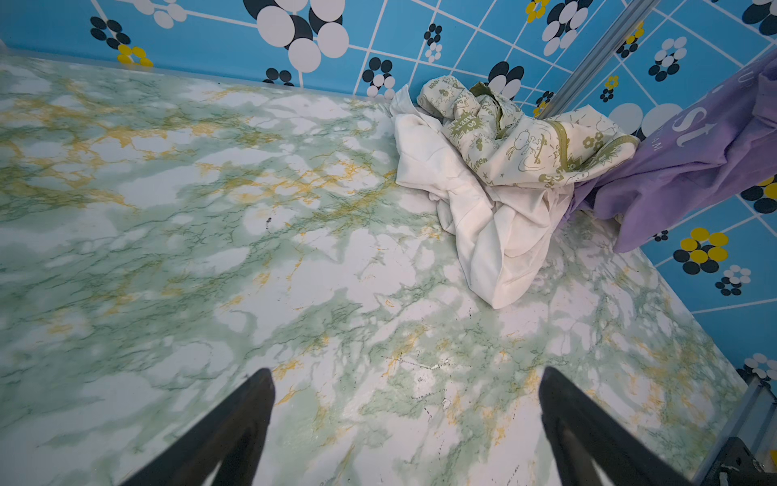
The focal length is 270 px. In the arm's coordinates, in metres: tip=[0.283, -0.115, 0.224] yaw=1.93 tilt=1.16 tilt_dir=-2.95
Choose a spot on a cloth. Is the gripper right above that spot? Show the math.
Cloth: pixel (708, 156)
Where the gripper would land: (318, 428)
Gap right in the picture ≈ 0.364 m
Gap up in the picture ≈ 0.231 m
Picture right, in the arm's axes = (cos(yaw), sin(yaw)) = (cos(1.93), sin(1.93)) = (-0.352, 0.936)
Picture up, in the arm's axes = (-sin(yaw), cos(yaw)) = (-0.936, -0.352)
Move = gap right * picture right + gap up * picture up = 0.364 * (-0.352, 0.936) + 0.231 * (-0.936, -0.352) = (-0.344, 0.259) m
New position = tip + move = (0.283, -0.115) + (-0.344, 0.259) = (-0.061, 0.144) m
Distance to move = sqrt((-0.344)^2 + 0.259^2) = 0.431 m
Lined up (within 0.02 m)? 0.431 >= 0.02, so no
